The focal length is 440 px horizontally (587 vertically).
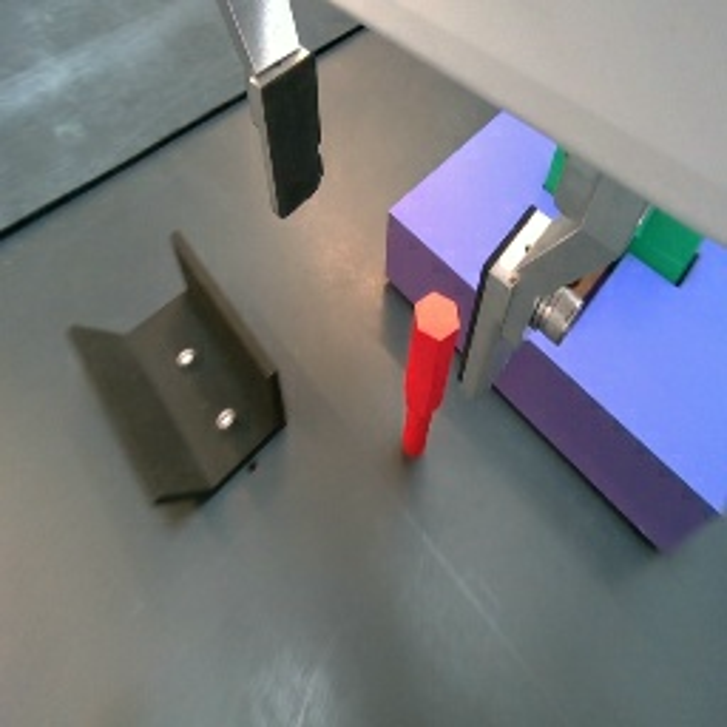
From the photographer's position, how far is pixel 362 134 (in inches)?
17.26

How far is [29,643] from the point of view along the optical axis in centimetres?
23.8

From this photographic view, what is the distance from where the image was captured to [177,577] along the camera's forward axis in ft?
0.833

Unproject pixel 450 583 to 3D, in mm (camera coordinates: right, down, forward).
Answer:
(54, 95, 253)

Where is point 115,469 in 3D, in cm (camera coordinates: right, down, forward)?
(-15.4, 5.1, 28.2)

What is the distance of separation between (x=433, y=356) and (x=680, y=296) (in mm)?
184

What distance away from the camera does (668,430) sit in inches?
9.32

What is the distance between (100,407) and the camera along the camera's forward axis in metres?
0.302

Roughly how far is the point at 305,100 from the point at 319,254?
0.692 ft

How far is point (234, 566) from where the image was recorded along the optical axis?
10.12 inches

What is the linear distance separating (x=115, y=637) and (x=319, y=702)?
0.378 feet

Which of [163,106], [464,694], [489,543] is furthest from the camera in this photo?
[163,106]

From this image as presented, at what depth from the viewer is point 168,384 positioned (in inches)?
11.91

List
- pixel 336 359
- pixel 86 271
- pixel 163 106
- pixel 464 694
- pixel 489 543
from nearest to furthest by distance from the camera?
pixel 464 694
pixel 489 543
pixel 336 359
pixel 86 271
pixel 163 106

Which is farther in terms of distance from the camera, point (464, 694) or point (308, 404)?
point (308, 404)

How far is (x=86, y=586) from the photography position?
0.824 ft

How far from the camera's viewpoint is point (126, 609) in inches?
9.69

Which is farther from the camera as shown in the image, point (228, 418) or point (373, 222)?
point (373, 222)

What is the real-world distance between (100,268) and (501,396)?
1.057 ft

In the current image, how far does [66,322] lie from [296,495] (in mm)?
210

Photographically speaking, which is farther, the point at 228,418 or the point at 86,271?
the point at 86,271

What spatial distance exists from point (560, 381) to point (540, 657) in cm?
11.5

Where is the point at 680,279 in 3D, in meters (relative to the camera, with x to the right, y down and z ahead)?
(0.215, -0.041, 0.290)
